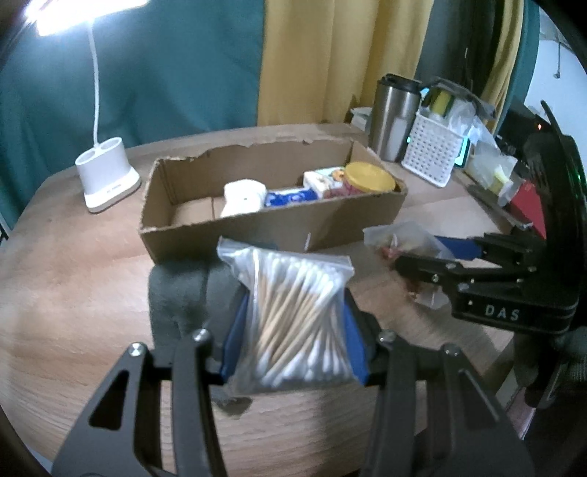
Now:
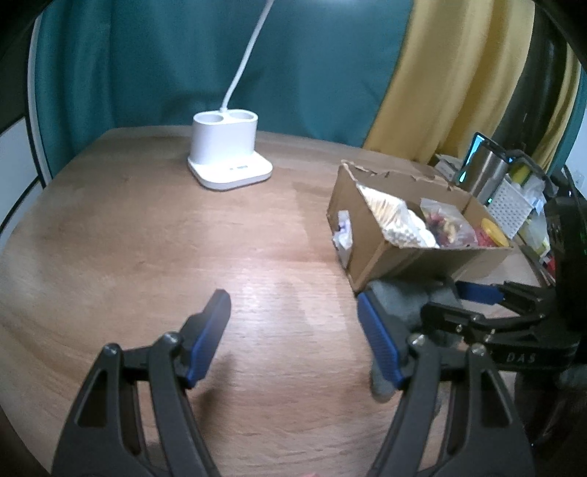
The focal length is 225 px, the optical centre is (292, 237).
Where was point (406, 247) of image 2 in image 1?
[151, 231]
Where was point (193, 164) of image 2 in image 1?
[85, 195]
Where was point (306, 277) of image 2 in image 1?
[134, 269]
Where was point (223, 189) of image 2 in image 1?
[101, 210]
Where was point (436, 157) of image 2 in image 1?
[350, 113]
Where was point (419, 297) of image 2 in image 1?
[187, 276]
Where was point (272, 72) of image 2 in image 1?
[146, 87]
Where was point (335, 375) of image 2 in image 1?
hidden
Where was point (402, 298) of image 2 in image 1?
[171, 278]
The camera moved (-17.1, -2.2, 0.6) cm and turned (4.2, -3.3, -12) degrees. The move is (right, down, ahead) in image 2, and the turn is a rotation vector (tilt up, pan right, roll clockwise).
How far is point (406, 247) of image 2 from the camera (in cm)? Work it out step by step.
Same point in image 1: (151, 231)
Lens distortion: too large to triangulate
Estimated depth: about 14.1 cm
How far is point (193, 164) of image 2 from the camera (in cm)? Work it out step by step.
Same point in image 1: (85, 195)
Lens distortion: too large to triangulate
Estimated depth: about 26.0 cm
